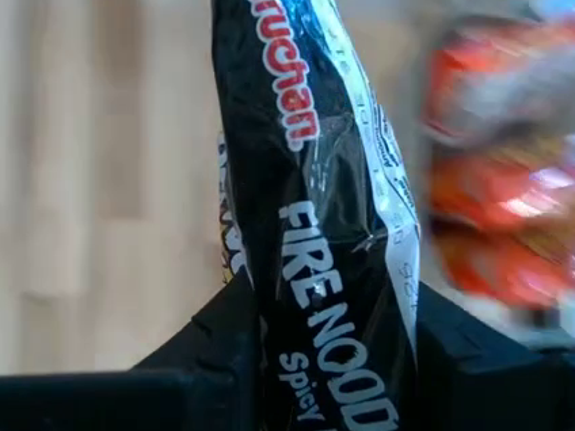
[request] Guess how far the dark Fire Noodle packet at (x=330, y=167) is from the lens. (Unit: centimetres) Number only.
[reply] 7.7
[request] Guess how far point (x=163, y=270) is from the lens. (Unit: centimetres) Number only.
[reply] 31.0
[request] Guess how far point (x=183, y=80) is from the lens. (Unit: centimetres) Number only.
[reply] 32.5
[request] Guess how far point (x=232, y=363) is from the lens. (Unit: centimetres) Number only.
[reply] 6.1
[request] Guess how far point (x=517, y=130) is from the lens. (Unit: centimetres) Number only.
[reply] 30.5
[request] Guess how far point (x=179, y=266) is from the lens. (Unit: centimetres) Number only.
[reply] 31.3
